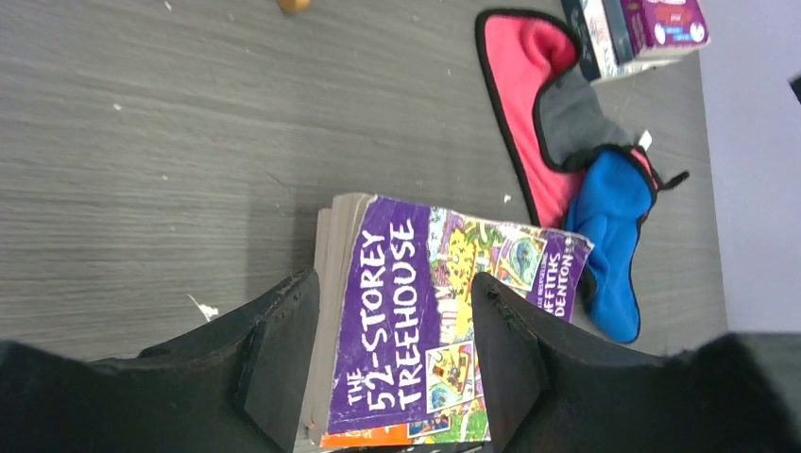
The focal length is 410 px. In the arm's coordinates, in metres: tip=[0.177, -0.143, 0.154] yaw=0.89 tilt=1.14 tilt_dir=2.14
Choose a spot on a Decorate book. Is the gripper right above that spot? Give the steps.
Decorate book: at (393, 386)
Spot straight below the gripper: (272, 286)
Offset right in the image ~ 0.054 m
Offset up in the image ~ -0.058 m
Image right, in the arm's axes = (cos(yaw), sin(yaw)) = (cos(0.89), sin(0.89)) = (0.629, 0.777)
Image up, in the arm's axes = (-sin(yaw), cos(yaw)) = (-0.777, 0.629)
Move = offset right * image right + offset up * image up = 0.054 * (0.629, 0.777) + (-0.058) * (-0.777, 0.629) = (0.079, 0.005) m
New position = tip + move = (0.177, -0.143) + (0.079, 0.005) = (0.256, -0.138) m
Length of the move = sqrt(0.079**2 + 0.005**2) = 0.079 m
Lined up (within 0.02 m)? 0.079 >= 0.02, so no
